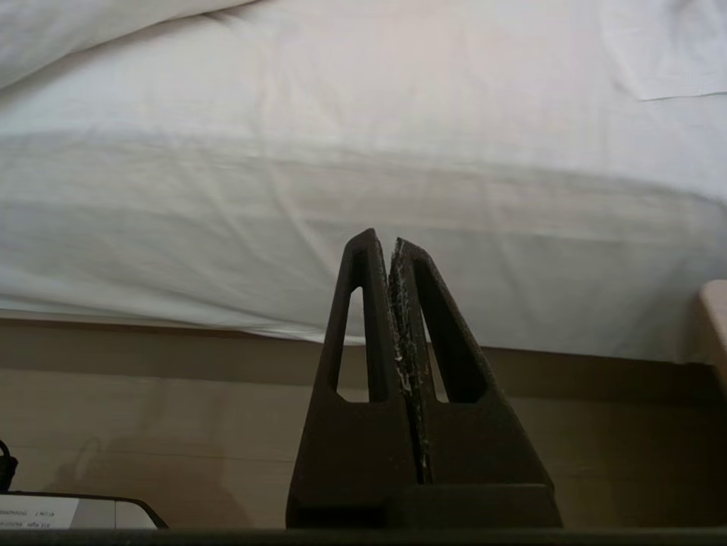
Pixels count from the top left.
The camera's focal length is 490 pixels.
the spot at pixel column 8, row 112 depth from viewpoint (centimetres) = 37.5
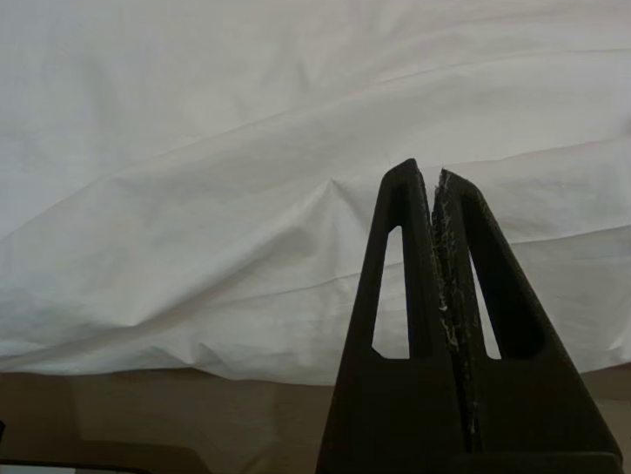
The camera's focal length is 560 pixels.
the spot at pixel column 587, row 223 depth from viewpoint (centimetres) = 22.9
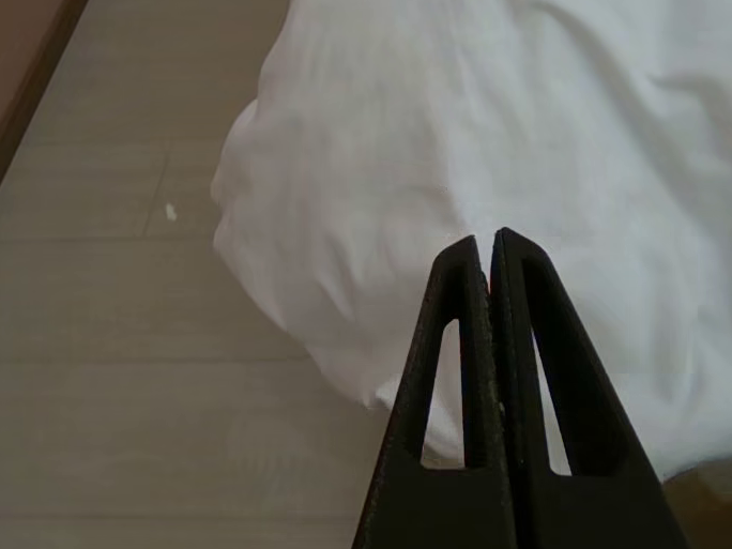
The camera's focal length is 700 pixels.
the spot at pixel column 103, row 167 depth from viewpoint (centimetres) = 116.7
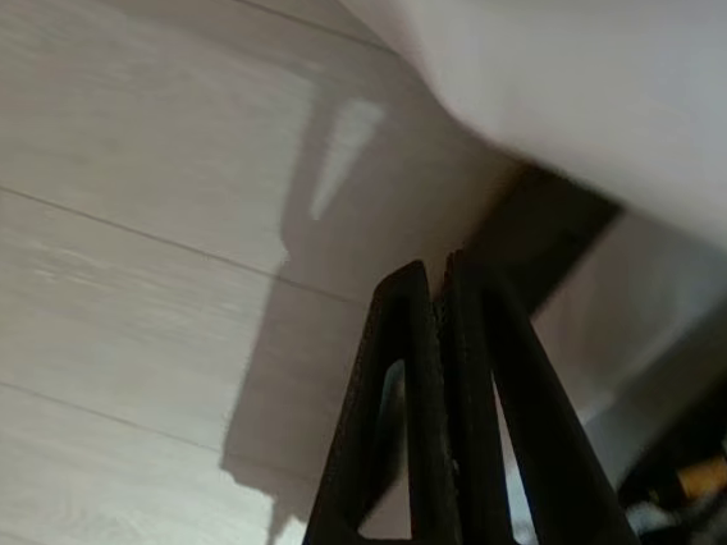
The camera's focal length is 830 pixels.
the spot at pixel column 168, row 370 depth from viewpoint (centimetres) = 73.4
